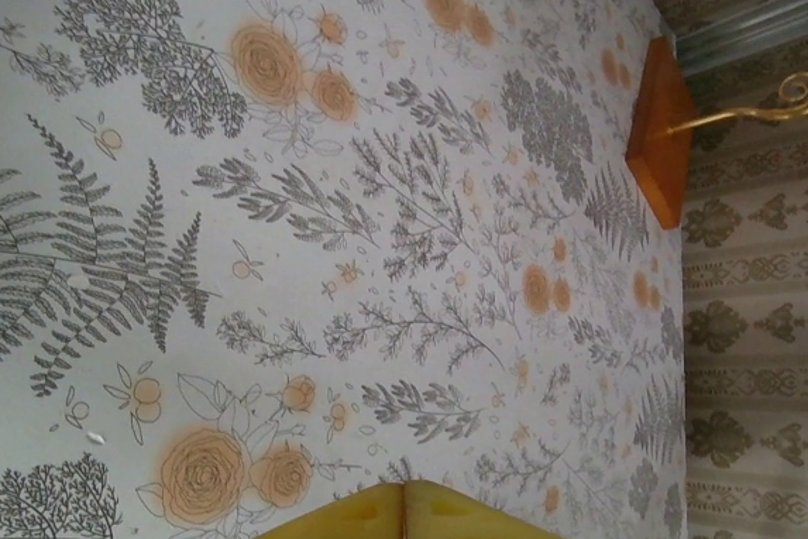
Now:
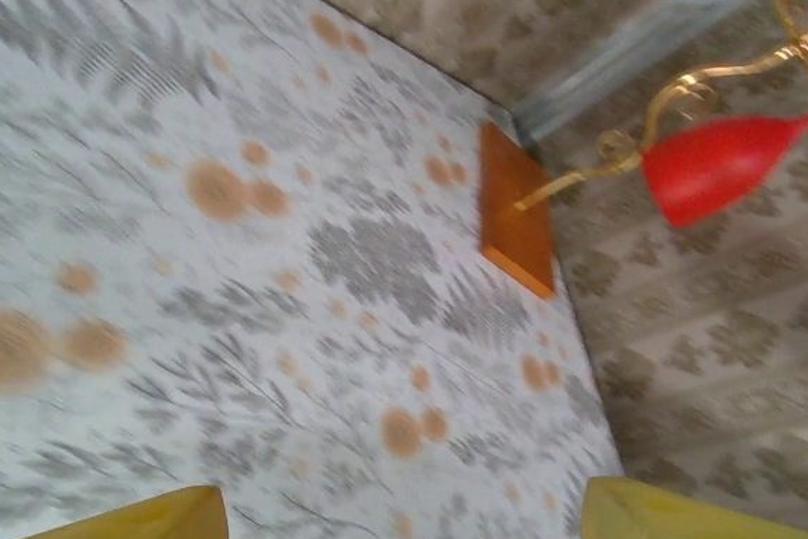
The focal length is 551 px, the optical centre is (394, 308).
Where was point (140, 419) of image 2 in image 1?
[357, 180]
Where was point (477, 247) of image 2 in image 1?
[624, 154]
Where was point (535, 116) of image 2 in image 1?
[697, 49]
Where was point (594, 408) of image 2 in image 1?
[677, 345]
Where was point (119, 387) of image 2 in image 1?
[347, 142]
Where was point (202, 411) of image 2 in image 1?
[401, 195]
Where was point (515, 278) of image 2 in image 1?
[647, 198]
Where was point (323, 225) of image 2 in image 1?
[515, 72]
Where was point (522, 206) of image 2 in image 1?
[671, 132]
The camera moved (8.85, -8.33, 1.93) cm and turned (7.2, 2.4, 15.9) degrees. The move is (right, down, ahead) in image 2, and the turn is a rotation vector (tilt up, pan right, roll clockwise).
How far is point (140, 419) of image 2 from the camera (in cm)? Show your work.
Match in image 1: (357, 180)
Lens distortion: small
Corrected for the turn = (357, 180) rotated by (-7.2, -2.4, -15.9) degrees = (311, 268)
Parallax in x = 311 - 140 = 171 px
Pixels from centre = 311 - 394 = -83 px
Depth = (focal length * move right - pixels from centre * move ahead) / parallax = (551 * 8.85 - (-83) * 1.93) / 171 = (4876.35 - (-160.19)) / 171 = 5036.54 / 171 = 29.5 cm
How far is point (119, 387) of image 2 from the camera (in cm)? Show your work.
Match in image 1: (347, 142)
Lens distortion: small
Corrected for the turn = (347, 142) rotated by (-7.2, -2.4, -15.9) degrees = (292, 235)
Parallax in x = 292 - 119 = 173 px
Pixels from centre = 292 - 394 = -102 px
Depth = (focal length * move right - pixels from centre * move ahead) / parallax = (551 * 8.85 - (-102) * 1.93) / 173 = (4876.35 - (-196.86)) / 173 = 5073.21 / 173 = 29.3 cm
